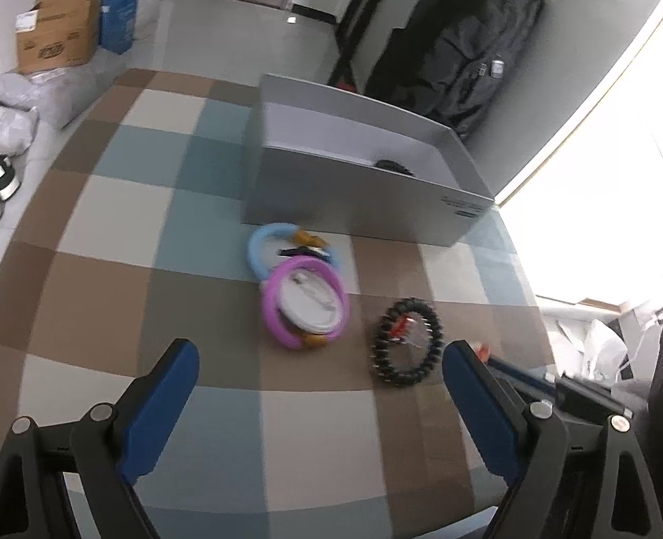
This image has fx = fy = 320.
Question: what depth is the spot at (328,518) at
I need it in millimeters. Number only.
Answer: 125

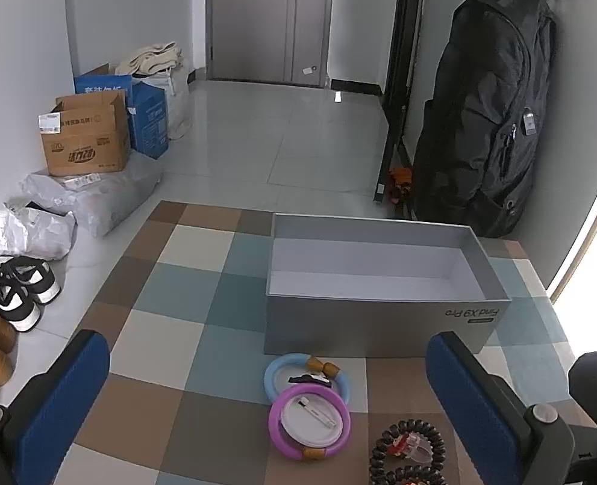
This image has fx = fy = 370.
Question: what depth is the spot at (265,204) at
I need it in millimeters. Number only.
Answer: 1191

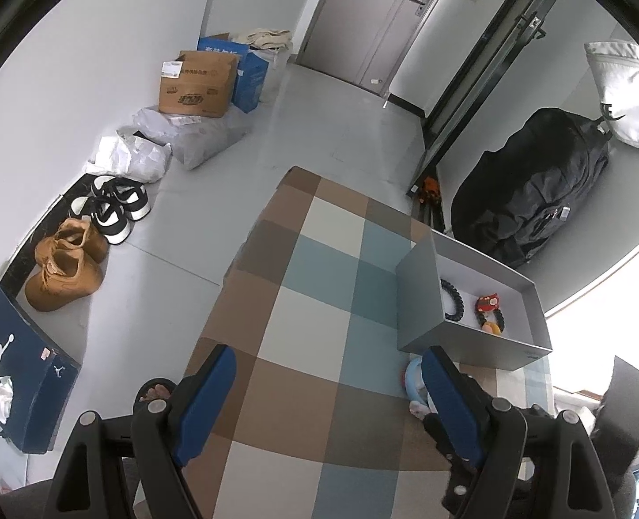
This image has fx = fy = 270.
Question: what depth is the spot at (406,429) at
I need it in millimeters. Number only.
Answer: 177

